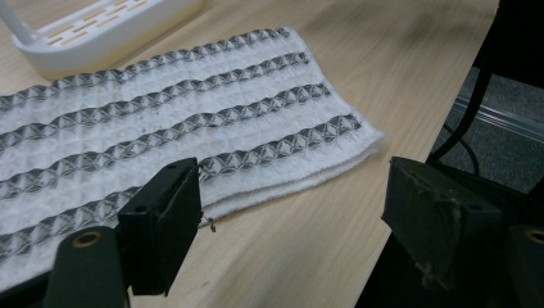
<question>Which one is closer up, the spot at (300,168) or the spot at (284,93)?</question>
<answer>The spot at (300,168)</answer>
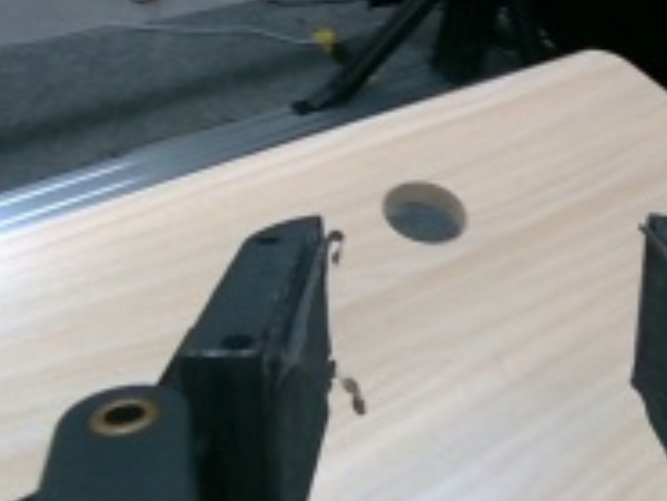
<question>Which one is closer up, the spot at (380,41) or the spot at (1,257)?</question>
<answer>The spot at (1,257)</answer>
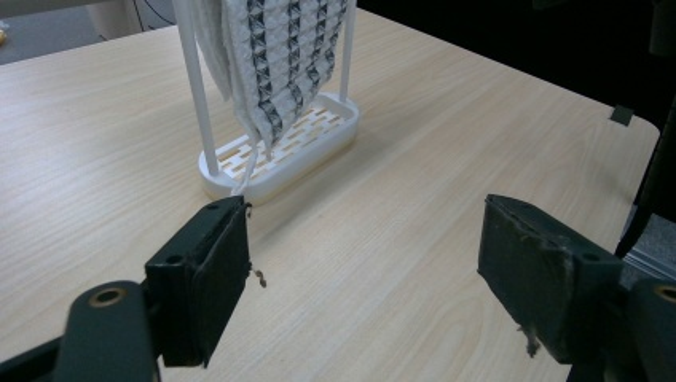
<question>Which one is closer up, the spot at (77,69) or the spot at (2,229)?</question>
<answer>The spot at (2,229)</answer>
